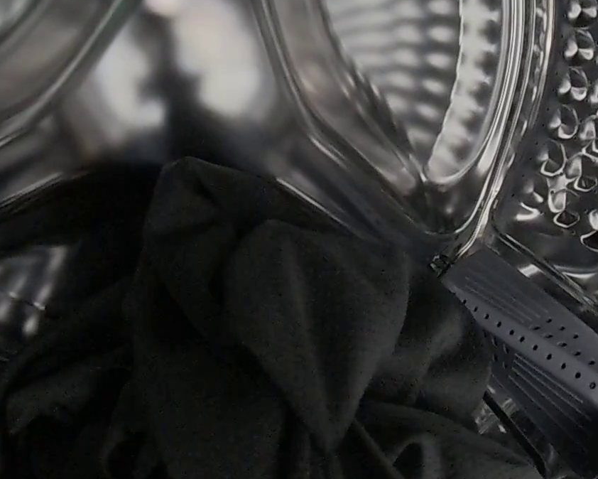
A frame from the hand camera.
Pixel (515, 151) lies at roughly 27 cm from the camera.
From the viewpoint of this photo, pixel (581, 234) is 22 cm away.
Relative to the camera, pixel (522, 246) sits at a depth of 26 cm.
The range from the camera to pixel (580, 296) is 22 cm.
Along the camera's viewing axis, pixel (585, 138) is 21 cm out.
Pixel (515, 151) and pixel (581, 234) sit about 9 cm from each other.
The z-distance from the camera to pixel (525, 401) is 21 cm.
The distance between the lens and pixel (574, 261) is 23 cm.
